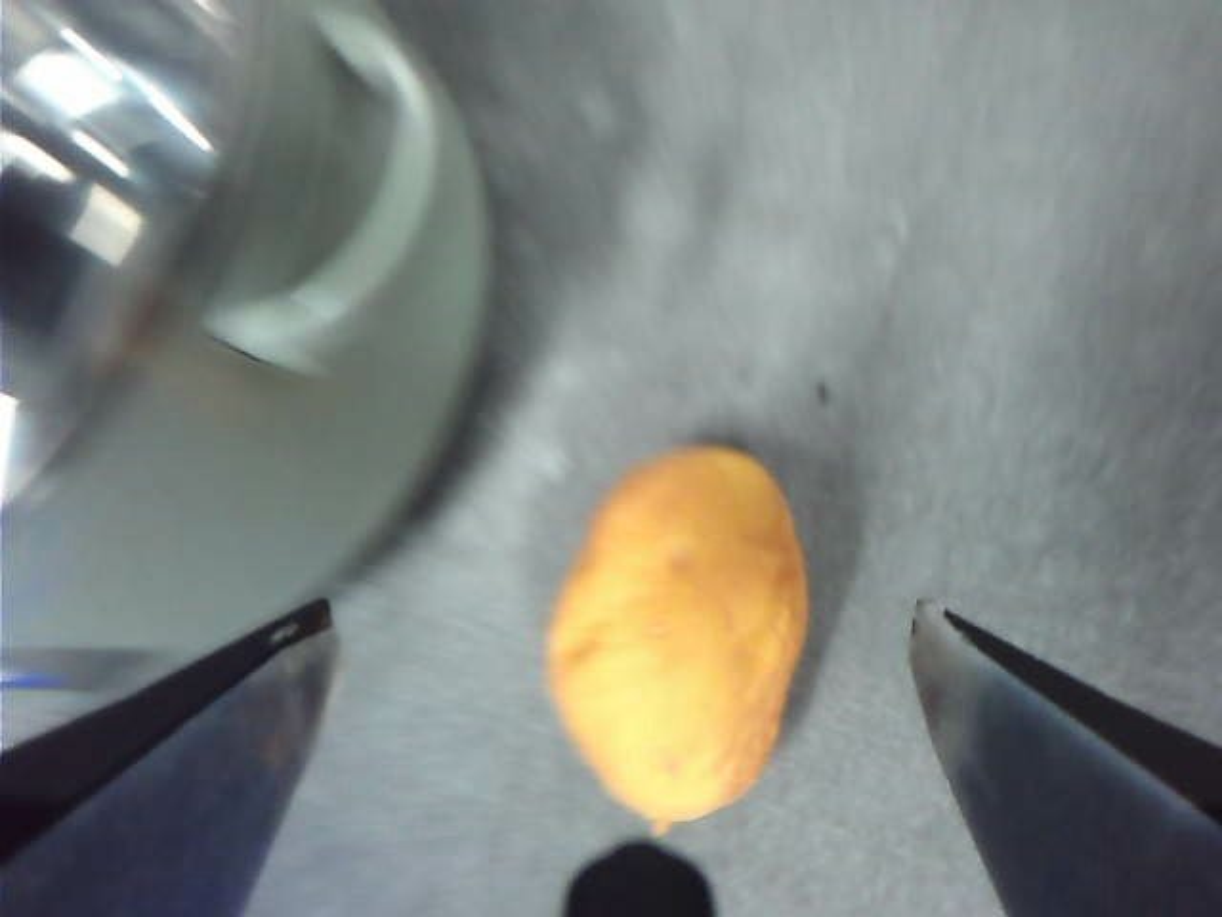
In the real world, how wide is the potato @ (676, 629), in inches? 2.5 inches
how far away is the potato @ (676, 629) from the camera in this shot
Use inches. 7.8 inches
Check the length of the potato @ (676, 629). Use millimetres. 94 millimetres
